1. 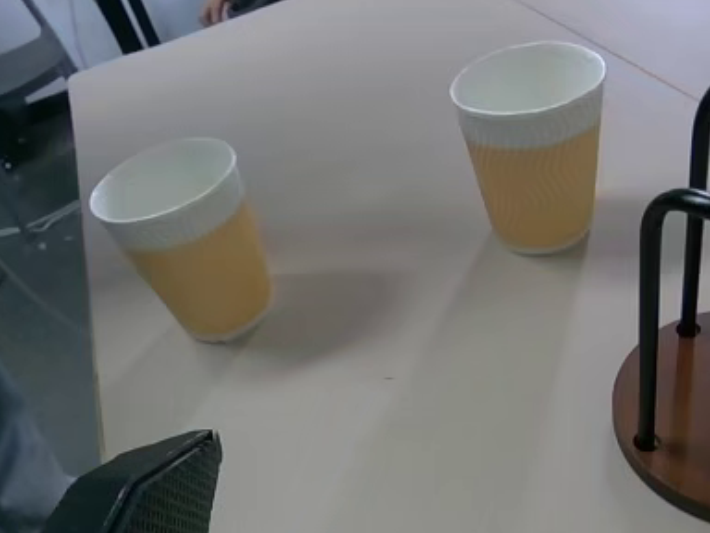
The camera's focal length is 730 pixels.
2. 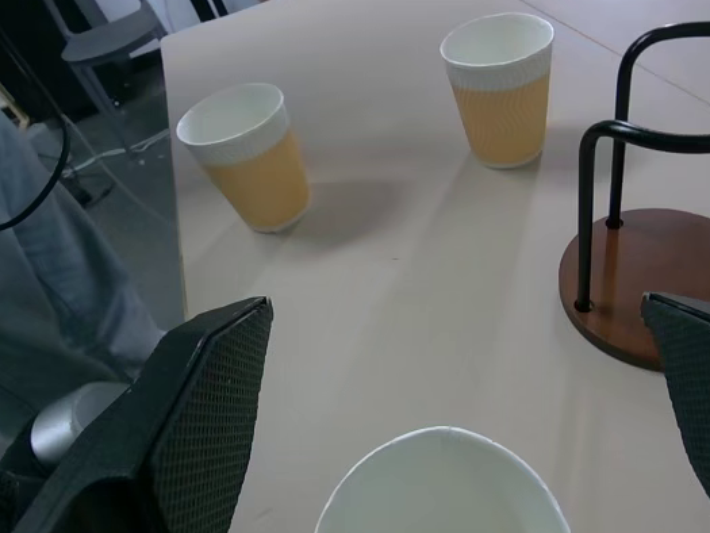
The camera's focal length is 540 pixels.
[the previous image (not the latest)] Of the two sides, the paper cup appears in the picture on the right.
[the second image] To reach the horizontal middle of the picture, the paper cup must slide left.
